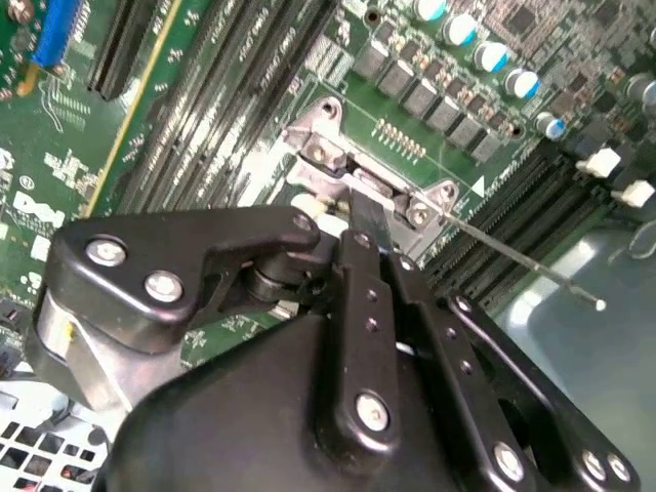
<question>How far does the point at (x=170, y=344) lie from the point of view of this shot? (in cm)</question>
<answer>7.0 centimeters</answer>
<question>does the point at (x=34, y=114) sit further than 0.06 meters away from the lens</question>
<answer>yes</answer>
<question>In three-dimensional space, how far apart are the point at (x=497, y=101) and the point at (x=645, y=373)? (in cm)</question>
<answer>10.2 centimeters</answer>
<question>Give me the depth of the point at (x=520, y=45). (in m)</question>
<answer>0.133 meters</answer>
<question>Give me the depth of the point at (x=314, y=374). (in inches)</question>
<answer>2.9 inches</answer>
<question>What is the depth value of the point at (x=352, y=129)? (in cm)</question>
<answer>14.7 centimeters</answer>
